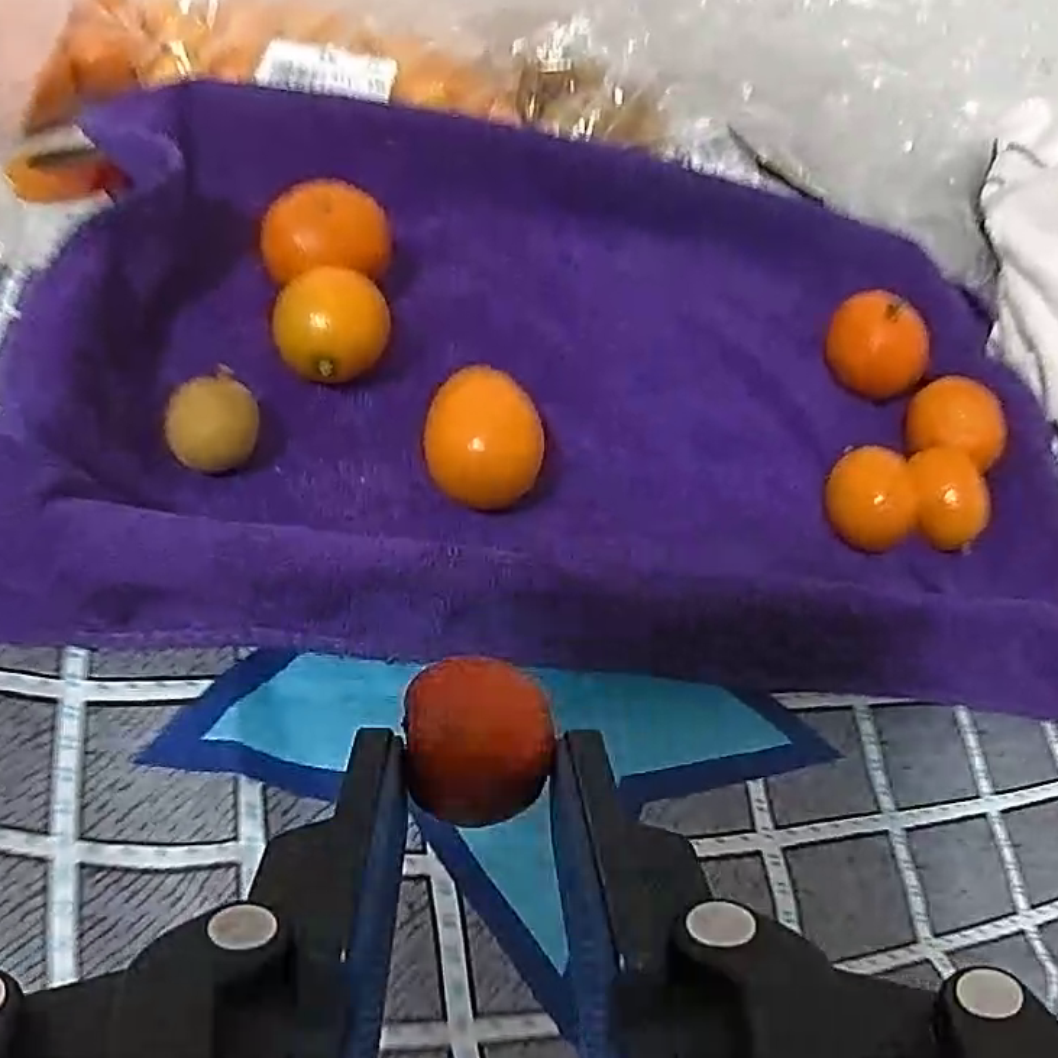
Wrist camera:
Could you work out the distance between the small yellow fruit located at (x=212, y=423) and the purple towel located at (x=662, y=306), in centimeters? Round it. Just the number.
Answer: 18
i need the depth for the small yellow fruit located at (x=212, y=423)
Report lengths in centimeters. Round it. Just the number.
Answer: 21
